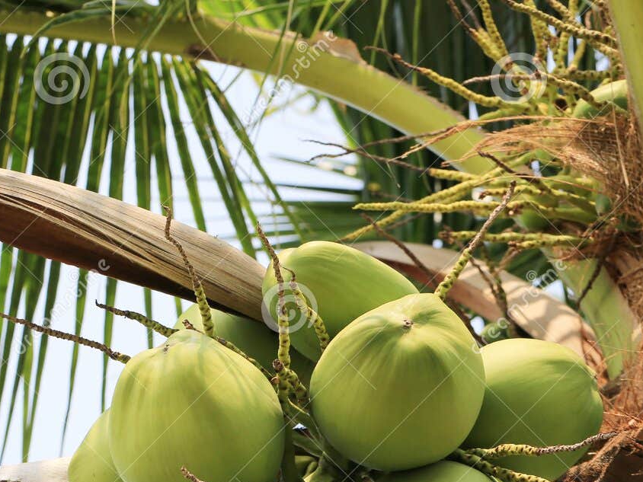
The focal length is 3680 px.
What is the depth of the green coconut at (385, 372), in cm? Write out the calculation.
Edges: (400, 298), (400, 471)
True span ≈ 14.7 cm
Span in the image = 471 − 298 = 173 px
Depth = focal length × true span ÷ span in the image = 3680 × 14.7 ÷ 173 = 312.7 cm
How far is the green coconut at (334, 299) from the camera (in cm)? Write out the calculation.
Edges: (271, 328), (375, 257)
True span ≈ 11.0 cm
Span in the image = √((375 − 271)² + (328 − 257)²) = 126 px
Depth = focal length × true span ÷ span in the image = 3680 × 11.0 ÷ 126 = 321.3 cm
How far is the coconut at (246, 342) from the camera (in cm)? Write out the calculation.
Edges: (183, 311), (312, 373)
True span ≈ 12.8 cm
Span in the image = √((312 − 183)² + (373 − 311)²) = 143 px
Depth = focal length × true span ÷ span in the image = 3680 × 12.8 ÷ 143 = 329.4 cm
